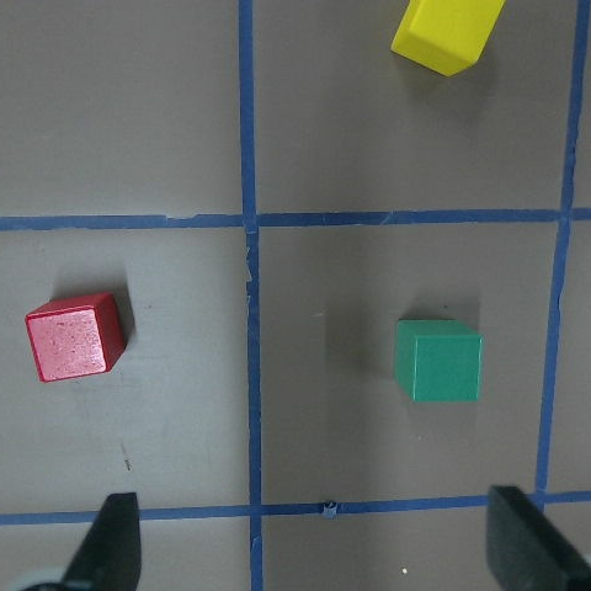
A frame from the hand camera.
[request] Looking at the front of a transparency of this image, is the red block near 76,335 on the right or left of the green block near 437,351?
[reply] left
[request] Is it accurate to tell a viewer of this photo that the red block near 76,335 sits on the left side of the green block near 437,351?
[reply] yes
